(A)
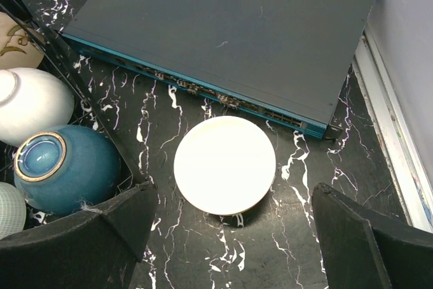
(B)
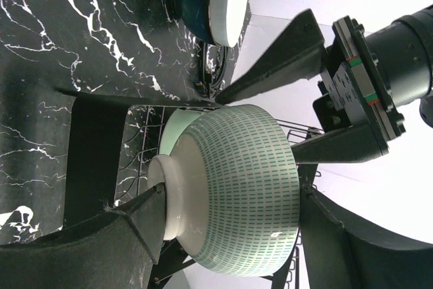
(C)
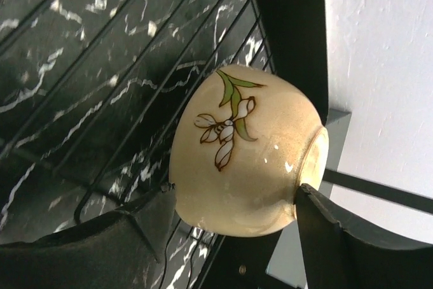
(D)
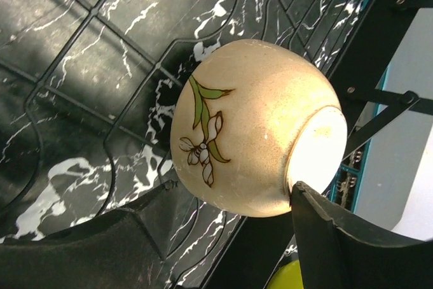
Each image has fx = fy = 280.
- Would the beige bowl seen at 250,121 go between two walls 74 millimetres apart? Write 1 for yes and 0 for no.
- 0
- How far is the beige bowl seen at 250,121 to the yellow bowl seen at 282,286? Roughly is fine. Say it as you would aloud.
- two hundred eighty-two millimetres
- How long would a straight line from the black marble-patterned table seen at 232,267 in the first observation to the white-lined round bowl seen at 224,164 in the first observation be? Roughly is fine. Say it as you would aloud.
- one hundred thirty-five millimetres
